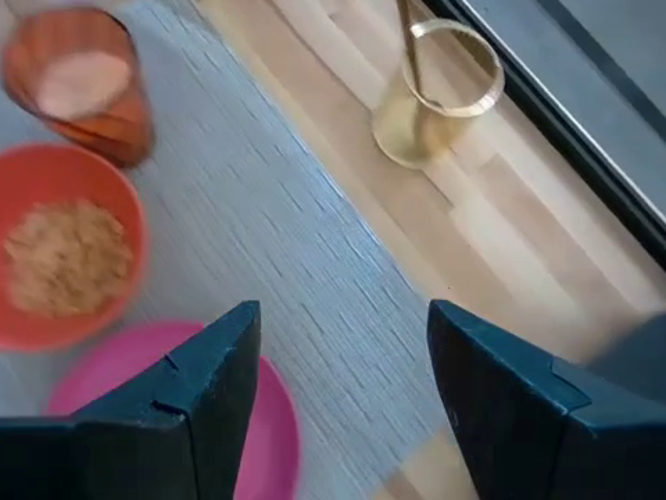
**Which one is closer up, the spot at x=540, y=88 or the spot at x=189, y=272?
(A) the spot at x=189, y=272
(B) the spot at x=540, y=88**
(A)

**How far away from the viewer does the spot at x=174, y=243 sit?
(A) 73.6 cm
(B) 38.8 cm**
(B)

**Would you say the spot at x=113, y=220 lies more than 76 cm from where the camera is?
(A) Yes
(B) No**
(B)

**From the camera, how far is the spot at x=607, y=268?
(A) 44.2 cm
(B) 10.8 cm
(C) 21.9 cm**
(A)

